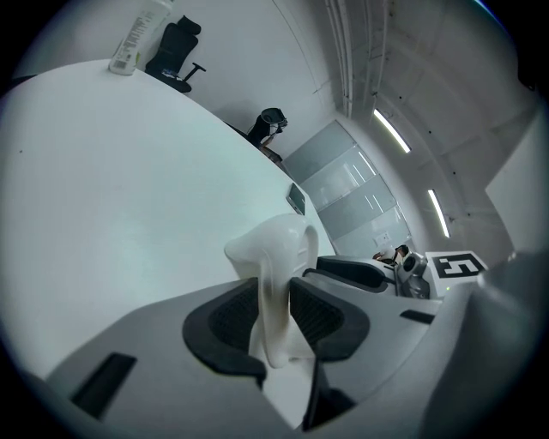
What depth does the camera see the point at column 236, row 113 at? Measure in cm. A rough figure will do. Roughly 217 centimetres
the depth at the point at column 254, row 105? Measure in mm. Roughly 2171 millimetres
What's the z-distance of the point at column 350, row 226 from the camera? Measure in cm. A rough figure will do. Roughly 358 centimetres
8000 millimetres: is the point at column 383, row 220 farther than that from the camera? No
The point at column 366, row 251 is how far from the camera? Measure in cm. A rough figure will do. Roughly 339 centimetres
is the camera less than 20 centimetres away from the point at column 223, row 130 No
